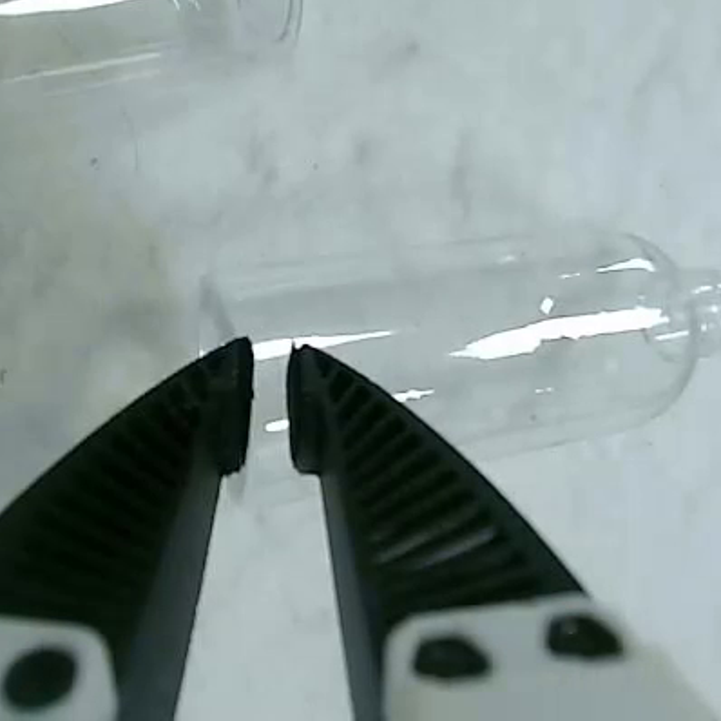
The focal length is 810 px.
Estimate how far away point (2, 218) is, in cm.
17.9
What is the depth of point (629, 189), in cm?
23.0
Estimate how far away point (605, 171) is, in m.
0.227
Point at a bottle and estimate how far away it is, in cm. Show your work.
Pixel: (528, 341)
Edges: (465, 243), (487, 454)
Span in pixels = sqrt((487 - 465)^2 + (454 - 243)^2) = 212 px
True span ≈ 5.5 cm
Distance = focal length * true span / span in pixels = 810 * 5.5 / 212 = 21.0 cm
